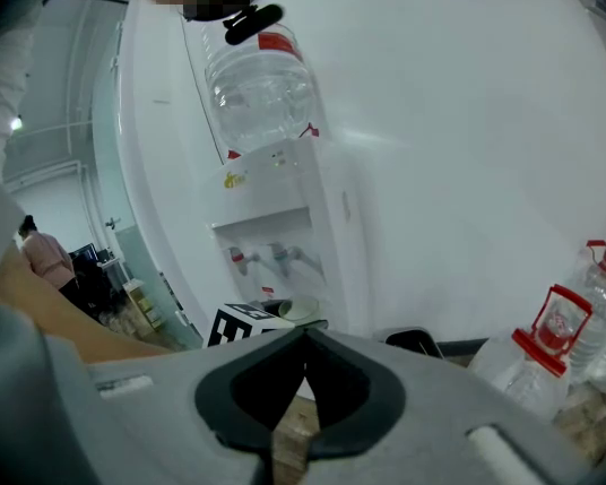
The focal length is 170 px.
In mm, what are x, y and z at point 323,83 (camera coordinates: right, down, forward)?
(58, -465, 387)

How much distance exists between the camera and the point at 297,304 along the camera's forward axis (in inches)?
14.17

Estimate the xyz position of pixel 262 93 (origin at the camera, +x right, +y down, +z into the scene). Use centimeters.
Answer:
(-7.9, -28.9, 26.4)

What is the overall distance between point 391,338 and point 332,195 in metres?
0.623

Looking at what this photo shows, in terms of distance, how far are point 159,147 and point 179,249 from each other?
0.491 metres

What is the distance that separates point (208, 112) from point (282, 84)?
20.01 inches

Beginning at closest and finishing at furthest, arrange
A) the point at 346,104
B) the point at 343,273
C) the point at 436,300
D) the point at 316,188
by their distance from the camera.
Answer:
the point at 316,188 < the point at 343,273 < the point at 346,104 < the point at 436,300

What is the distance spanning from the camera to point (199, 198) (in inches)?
13.76

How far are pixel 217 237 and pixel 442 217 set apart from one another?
600 millimetres

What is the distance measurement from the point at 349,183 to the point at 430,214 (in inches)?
10.00

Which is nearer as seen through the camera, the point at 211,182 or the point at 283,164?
the point at 283,164

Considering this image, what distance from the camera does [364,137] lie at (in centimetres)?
41.2

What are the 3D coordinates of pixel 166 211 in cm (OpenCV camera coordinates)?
(-61.0, -13.6, 64.4)

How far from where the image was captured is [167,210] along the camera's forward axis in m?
0.647

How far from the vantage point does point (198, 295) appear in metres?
0.875

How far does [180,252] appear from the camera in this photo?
0.689 metres

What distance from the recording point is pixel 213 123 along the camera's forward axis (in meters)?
0.565

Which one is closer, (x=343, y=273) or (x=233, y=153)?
(x=343, y=273)

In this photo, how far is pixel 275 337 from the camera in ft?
0.301

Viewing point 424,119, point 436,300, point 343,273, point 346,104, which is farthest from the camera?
point 436,300

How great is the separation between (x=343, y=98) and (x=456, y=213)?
0.453 m

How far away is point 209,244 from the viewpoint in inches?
31.86

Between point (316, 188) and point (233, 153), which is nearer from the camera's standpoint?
point (316, 188)
